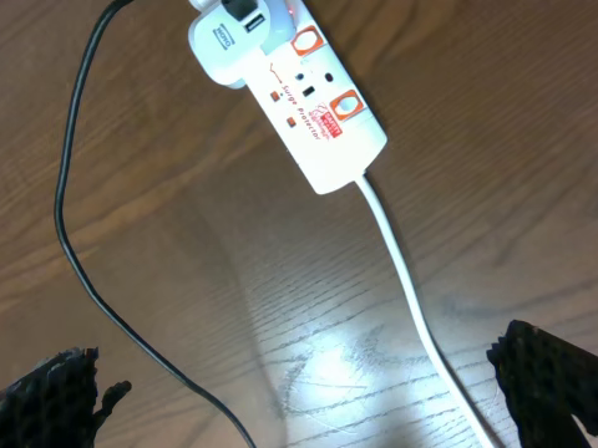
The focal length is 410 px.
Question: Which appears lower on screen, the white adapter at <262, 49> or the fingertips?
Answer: the fingertips

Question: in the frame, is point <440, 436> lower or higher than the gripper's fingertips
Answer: lower

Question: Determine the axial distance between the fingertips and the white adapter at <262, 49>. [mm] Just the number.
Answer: 214

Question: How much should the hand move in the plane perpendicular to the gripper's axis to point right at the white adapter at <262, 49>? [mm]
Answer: left by 14 and up by 65

